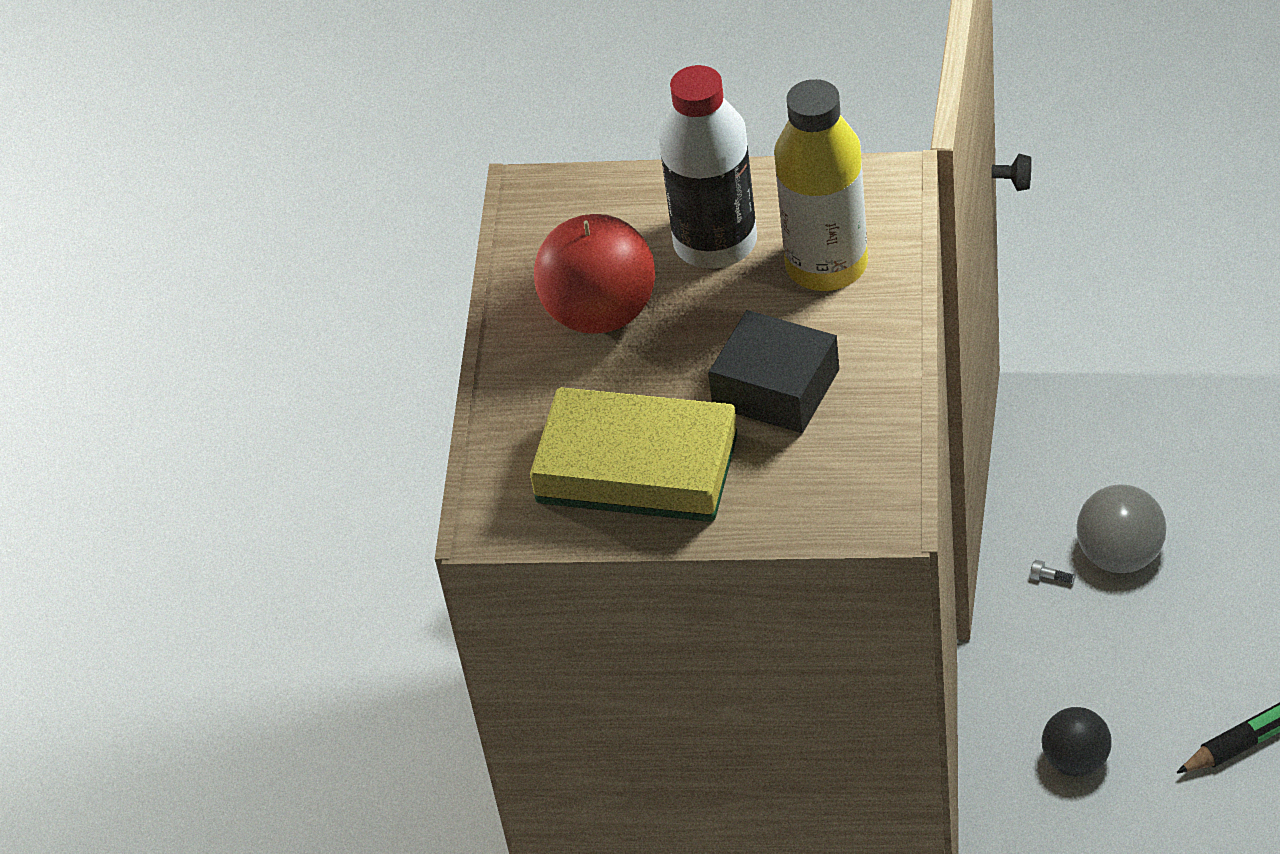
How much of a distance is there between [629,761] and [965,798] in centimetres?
41.2

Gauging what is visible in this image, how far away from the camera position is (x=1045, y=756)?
211.8 cm

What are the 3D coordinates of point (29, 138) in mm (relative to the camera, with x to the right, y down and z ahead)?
(-554, -262, 2695)

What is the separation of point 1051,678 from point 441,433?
1.786 feet

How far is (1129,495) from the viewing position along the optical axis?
2208 millimetres

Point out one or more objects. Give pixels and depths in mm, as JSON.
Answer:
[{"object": "block", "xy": [774, 370], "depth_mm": 1689}, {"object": "bolt", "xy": [1050, 573], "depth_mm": 2238}]

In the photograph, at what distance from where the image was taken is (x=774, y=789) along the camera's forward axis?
1811 mm

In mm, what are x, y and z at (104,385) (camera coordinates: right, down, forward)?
(-448, -35, 2483)

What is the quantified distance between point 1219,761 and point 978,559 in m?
0.25

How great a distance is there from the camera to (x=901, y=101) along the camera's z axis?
2607 millimetres

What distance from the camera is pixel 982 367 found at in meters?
2.19

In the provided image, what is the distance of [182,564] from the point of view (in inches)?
92.40

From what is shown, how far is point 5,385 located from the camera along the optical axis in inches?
98.25

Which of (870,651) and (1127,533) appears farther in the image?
(1127,533)

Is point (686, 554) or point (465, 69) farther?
point (465, 69)

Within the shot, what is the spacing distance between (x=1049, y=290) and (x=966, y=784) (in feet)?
1.61

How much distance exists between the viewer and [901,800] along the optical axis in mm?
1811
